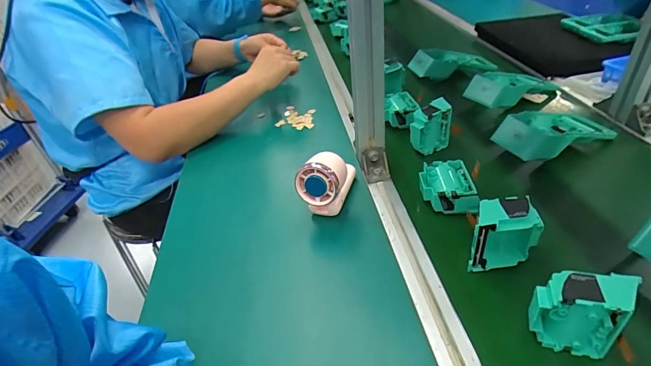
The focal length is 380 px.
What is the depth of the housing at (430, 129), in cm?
61.8
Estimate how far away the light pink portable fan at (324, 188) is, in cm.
53.0
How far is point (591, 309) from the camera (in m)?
0.32
